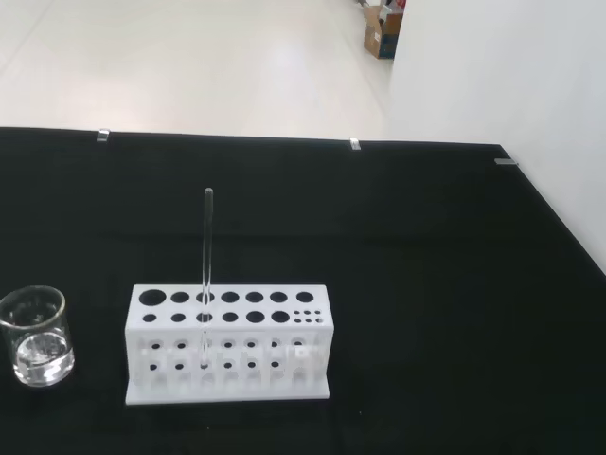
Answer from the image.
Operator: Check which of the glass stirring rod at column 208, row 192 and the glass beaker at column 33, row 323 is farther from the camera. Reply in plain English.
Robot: The farther one is the glass beaker.
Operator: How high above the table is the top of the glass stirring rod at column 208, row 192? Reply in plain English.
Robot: Its top is 243 mm up.
